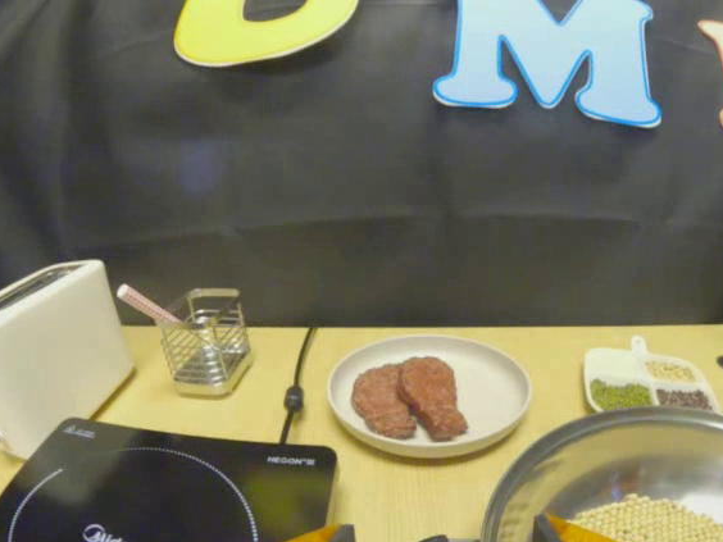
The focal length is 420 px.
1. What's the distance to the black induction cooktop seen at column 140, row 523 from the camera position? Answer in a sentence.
Relative to the camera, the black induction cooktop seen at column 140, row 523 sits at a depth of 20 centimeters.
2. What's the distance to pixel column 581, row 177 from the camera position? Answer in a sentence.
Relative to the camera, pixel column 581, row 177 sits at a depth of 56 centimeters.
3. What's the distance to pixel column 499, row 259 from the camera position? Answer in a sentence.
Relative to the camera, pixel column 499, row 259 sits at a depth of 61 centimeters.
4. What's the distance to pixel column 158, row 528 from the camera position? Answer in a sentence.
Relative to the camera, pixel column 158, row 528 sits at a depth of 19 centimeters.
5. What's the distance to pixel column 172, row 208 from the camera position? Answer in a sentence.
Relative to the camera, pixel column 172, row 208 sits at a depth of 61 centimeters.
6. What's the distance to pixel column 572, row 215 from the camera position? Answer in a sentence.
Relative to the camera, pixel column 572, row 215 sits at a depth of 58 centimeters.
